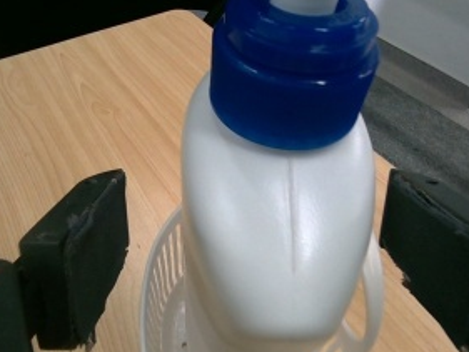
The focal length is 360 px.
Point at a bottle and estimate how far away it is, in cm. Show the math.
Position in the image: (279, 182)
Endpoints: (183, 168), (373, 173)
Apparent size = sqrt((373 - 183)^2 + (173 - 168)^2) = 190 px
True size ≈ 4.6 cm
Depth = focal length * true size / apparent size = 360 * 4.6 / 190 = 8.7 cm
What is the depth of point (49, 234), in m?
0.066
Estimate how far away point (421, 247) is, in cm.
8.0
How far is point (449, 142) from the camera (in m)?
1.263
